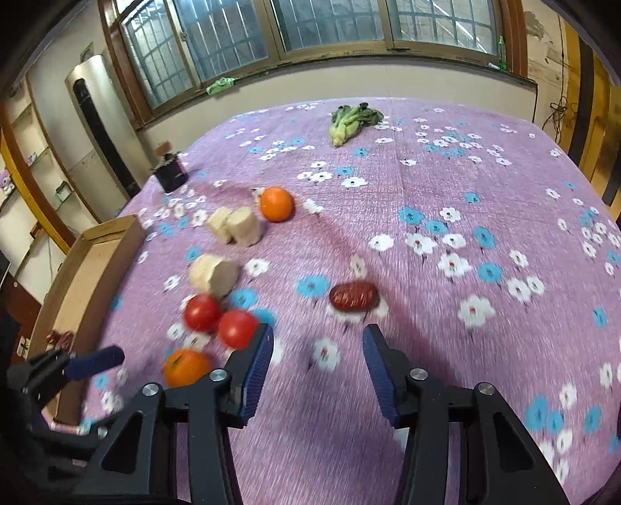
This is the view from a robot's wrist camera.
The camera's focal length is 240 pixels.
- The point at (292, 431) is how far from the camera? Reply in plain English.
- Looking through the camera, the point at (292, 431) is about 11.6 centimeters away.
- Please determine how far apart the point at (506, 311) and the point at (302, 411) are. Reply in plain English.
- Between the point at (506, 311) and the point at (302, 411), the distance is 15.3 centimeters.
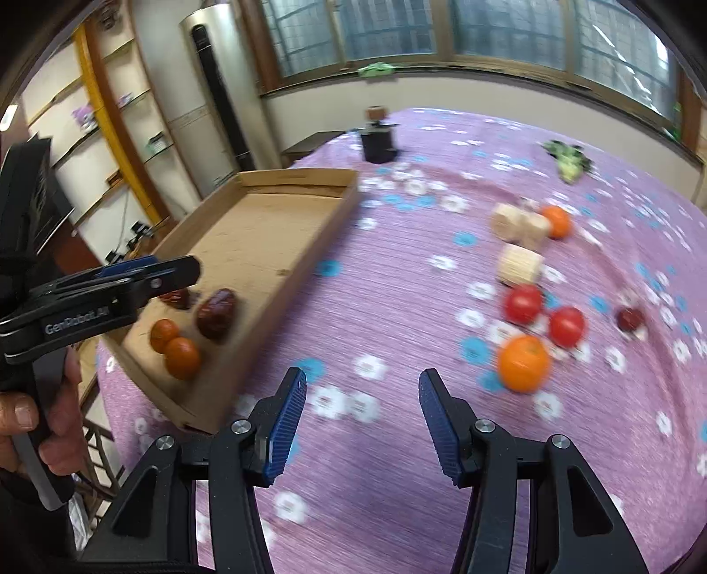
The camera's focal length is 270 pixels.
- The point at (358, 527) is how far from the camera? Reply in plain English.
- Looking through the camera, the point at (358, 527) is about 11.3 centimeters away.
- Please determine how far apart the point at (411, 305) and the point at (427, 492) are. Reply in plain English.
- Between the point at (411, 305) and the point at (427, 492), the distance is 13.3 centimeters.
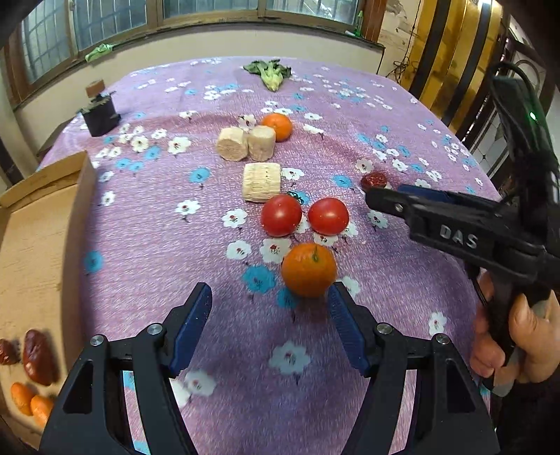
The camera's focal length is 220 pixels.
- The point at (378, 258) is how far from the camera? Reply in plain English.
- Looking through the camera, the point at (378, 258) is about 16.3 centimeters away.
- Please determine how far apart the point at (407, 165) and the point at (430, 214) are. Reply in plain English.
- Between the point at (407, 165) and the point at (430, 214), the distance is 20.5 centimeters.
